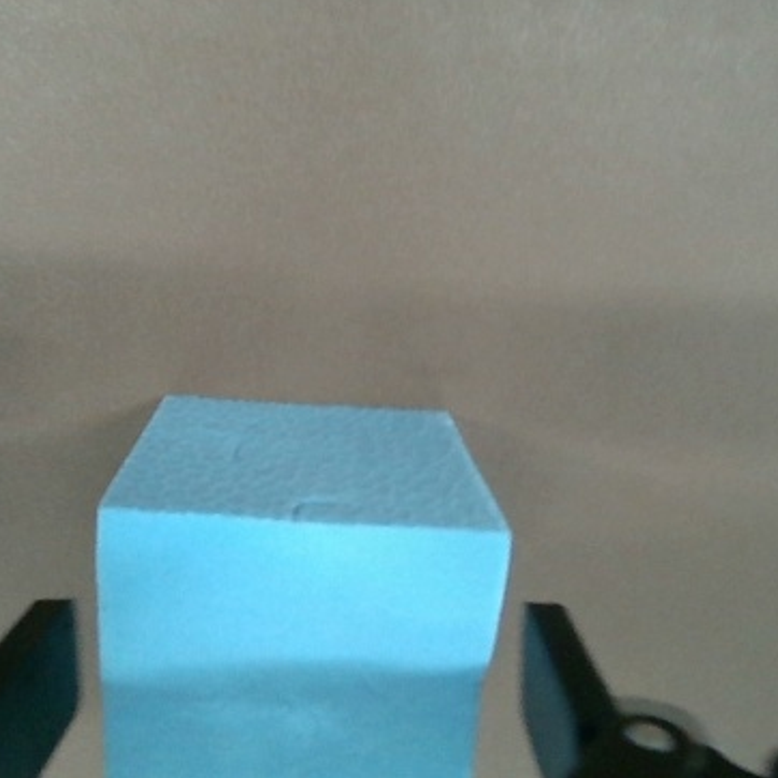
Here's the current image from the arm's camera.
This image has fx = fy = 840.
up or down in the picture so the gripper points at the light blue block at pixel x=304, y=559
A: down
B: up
B
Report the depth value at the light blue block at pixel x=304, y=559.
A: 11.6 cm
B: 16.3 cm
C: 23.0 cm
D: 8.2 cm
A
